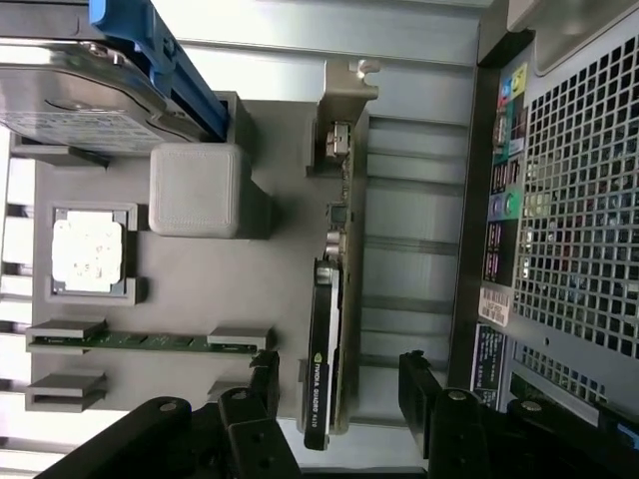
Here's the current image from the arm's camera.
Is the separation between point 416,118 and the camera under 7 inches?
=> No.
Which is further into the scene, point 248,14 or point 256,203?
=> point 248,14
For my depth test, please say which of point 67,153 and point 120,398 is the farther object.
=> point 120,398
